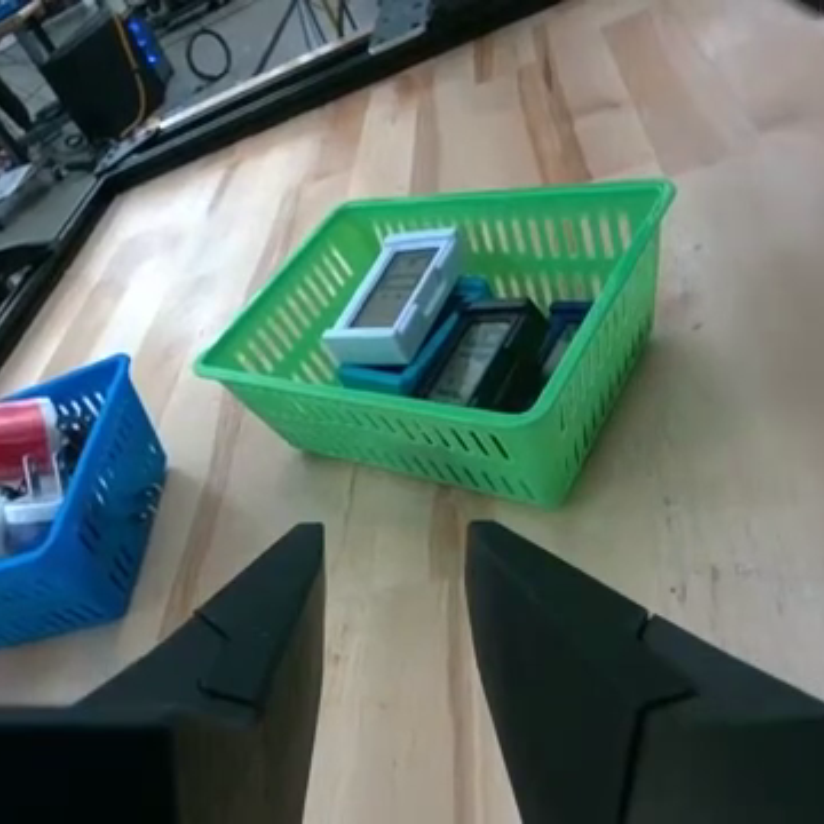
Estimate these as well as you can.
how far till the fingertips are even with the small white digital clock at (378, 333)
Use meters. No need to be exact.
0.17 m.
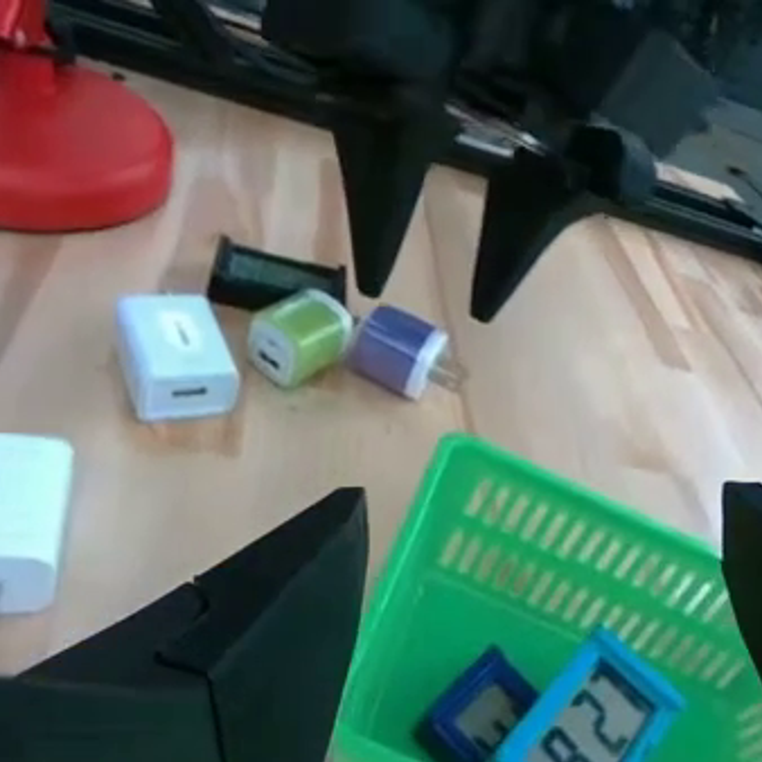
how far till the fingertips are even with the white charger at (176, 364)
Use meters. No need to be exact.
0.16 m.
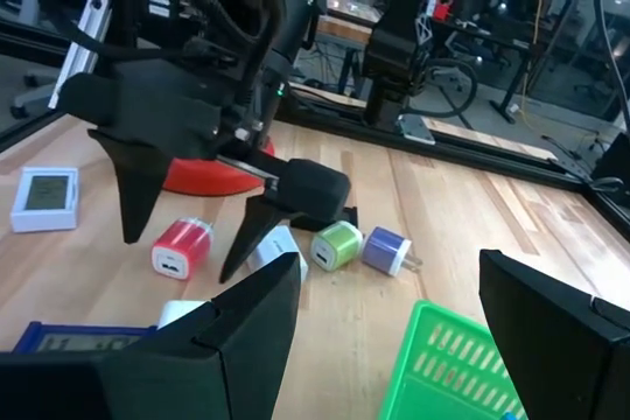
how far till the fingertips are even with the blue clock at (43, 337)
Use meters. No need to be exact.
0.07 m.
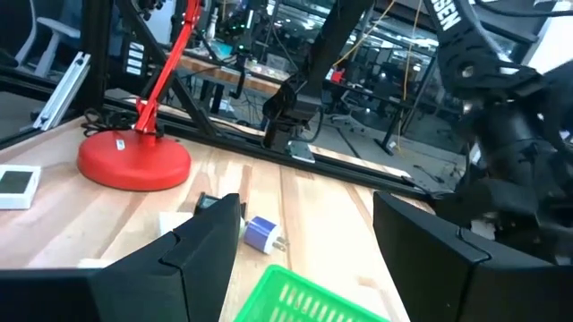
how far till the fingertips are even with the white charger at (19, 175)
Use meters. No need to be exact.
0.19 m.
